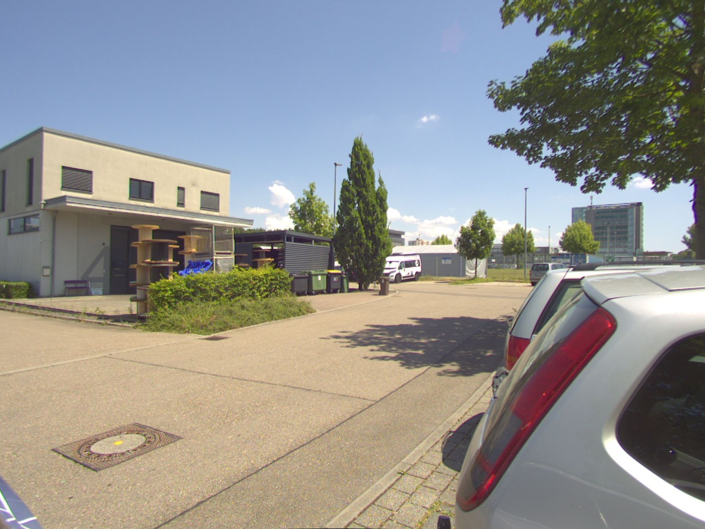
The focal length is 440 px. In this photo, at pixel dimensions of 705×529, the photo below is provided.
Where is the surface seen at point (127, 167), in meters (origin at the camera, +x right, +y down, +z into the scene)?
(-14.24, -5.93, 27.34)

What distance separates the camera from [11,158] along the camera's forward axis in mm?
26805

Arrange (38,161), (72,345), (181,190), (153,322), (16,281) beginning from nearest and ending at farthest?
(72,345) < (153,322) < (38,161) < (16,281) < (181,190)

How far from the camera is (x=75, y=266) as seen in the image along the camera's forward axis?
2494 centimetres

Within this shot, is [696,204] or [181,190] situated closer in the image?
[696,204]

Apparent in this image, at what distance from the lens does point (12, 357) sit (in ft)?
25.4

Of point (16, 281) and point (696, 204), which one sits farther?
point (16, 281)

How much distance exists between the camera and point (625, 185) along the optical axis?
10439 millimetres

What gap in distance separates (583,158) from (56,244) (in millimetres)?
25992

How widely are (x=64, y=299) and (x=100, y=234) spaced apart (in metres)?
4.39

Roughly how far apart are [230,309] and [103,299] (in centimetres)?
1598

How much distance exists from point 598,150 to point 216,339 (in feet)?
29.5

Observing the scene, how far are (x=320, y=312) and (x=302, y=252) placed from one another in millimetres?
9814

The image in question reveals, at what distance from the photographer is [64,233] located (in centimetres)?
2448

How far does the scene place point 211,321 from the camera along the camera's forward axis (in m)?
10.7

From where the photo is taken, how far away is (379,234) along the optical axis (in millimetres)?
26426

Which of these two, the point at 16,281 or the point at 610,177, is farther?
the point at 16,281

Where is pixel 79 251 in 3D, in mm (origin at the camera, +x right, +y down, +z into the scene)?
(-15870, -765, 25116)

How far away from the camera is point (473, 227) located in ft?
124

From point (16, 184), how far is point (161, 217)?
9212mm

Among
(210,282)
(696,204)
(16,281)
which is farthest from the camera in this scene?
(16,281)

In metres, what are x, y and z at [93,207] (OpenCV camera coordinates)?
(-13.77, -2.93, 22.97)

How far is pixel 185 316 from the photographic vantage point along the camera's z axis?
11.4m
